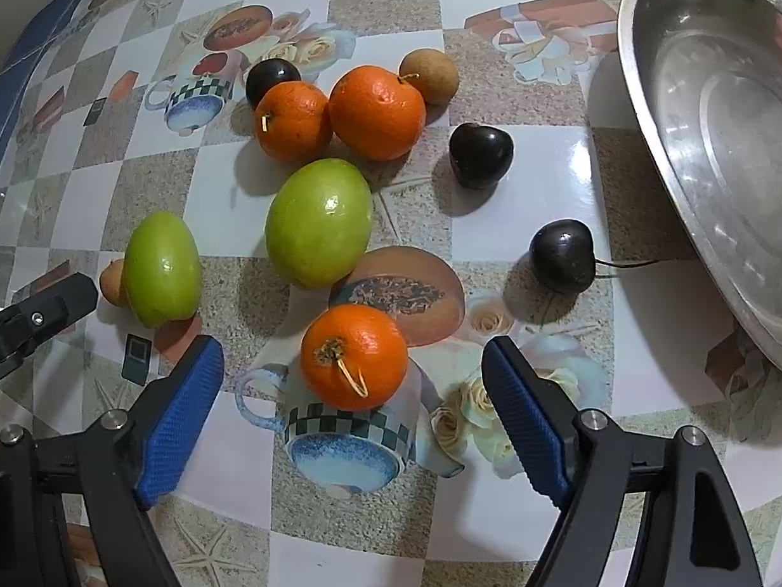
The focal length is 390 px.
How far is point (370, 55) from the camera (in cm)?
18.7
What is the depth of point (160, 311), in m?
0.15
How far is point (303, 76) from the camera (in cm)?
19.5
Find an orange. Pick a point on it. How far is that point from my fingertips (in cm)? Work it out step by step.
Where the fingertips would meet: pixel (352, 344), depth: about 12.9 cm
Orange: pixel (377, 114), depth: about 13.8 cm
Forward = object depth - fingertip depth = 13.8 - 12.9 = 0.9 cm
Right of the fingertips: about 0.9 cm
Down from the fingertips: about -8.2 cm
Total distance = sqrt(forward^2 + right^2 + down^2) = sqrt(0.9^2 + 0.9^2 + (-8.2)^2) = 8.3 cm
